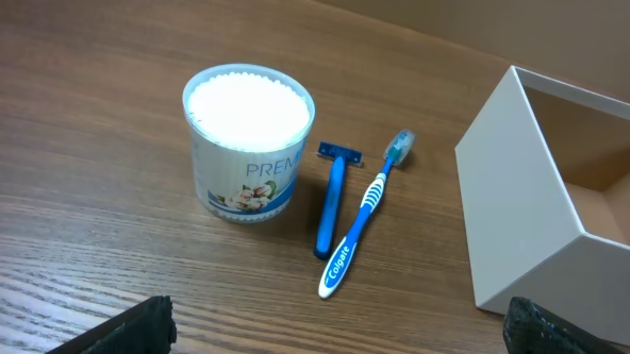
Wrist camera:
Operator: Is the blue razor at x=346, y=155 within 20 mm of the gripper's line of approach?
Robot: No.
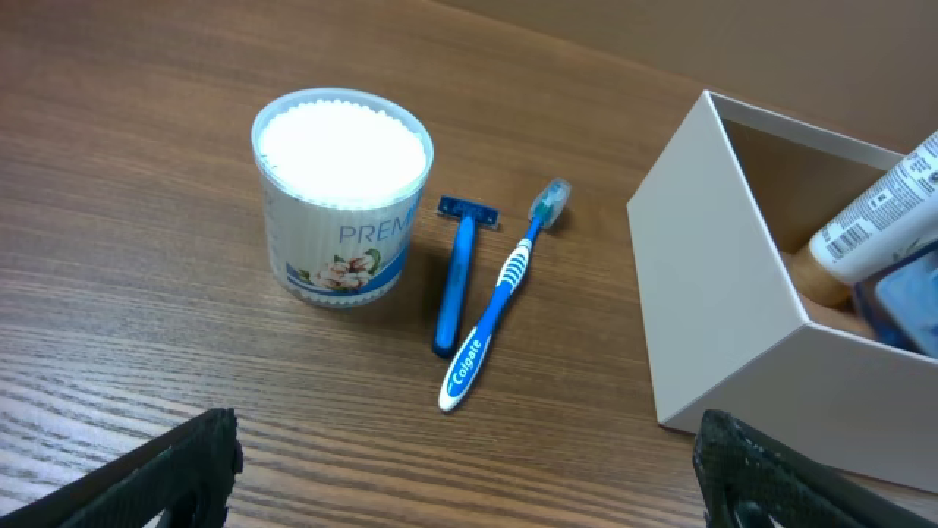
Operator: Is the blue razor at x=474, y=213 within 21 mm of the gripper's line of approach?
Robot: No.
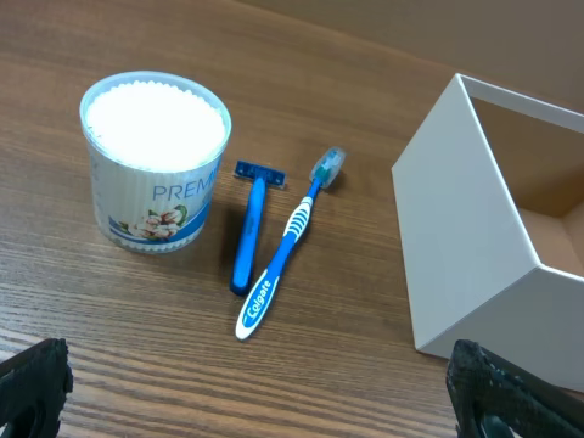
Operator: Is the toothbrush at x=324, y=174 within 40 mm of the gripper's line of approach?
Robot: No.
